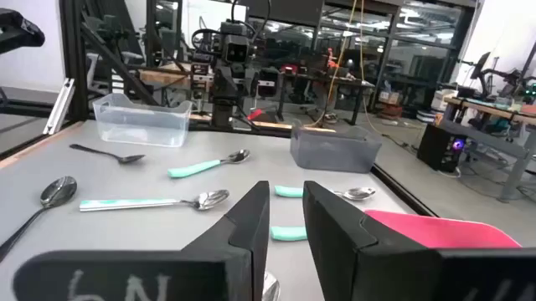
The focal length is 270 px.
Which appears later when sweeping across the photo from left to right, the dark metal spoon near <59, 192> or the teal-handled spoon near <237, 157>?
the teal-handled spoon
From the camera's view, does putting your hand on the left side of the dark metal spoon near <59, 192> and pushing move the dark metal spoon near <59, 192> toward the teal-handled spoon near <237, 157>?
yes
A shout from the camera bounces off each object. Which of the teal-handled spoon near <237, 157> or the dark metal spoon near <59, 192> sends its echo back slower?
the teal-handled spoon
